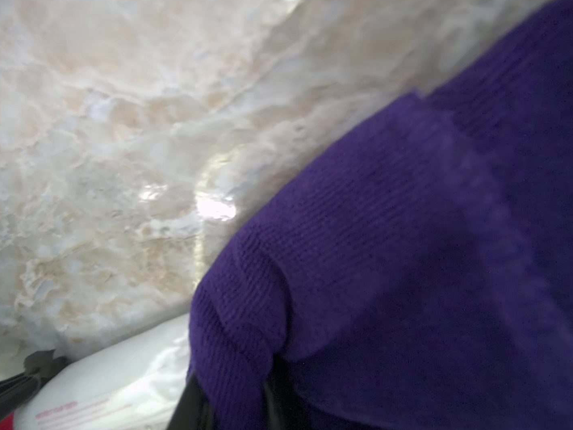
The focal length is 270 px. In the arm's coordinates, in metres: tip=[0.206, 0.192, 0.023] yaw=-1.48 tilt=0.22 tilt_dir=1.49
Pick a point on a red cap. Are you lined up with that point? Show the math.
Red cap: at (8, 429)
Spot straight below the gripper: (257, 322)
Error right in the picture: about -0.116 m
Error up in the picture: about -0.062 m
Picture right, in the arm's axes = (cos(yaw), sin(yaw)) = (cos(-1.48), sin(-1.48)) = (0.091, -0.996)
Picture up, in the arm's axes = (-sin(yaw), cos(yaw)) = (0.996, 0.091)
Move = error right * picture right + error up * picture up = -0.116 * (0.091, -0.996) + (-0.062) * (0.996, 0.091) = (-0.072, 0.110) m
Goal = tip + move = (0.206, 0.192) + (-0.072, 0.110) = (0.134, 0.302) m
Length of the move = sqrt((-0.072)^2 + 0.110^2) = 0.131 m
Lined up (within 0.02 m)? 0.131 >= 0.02, so no
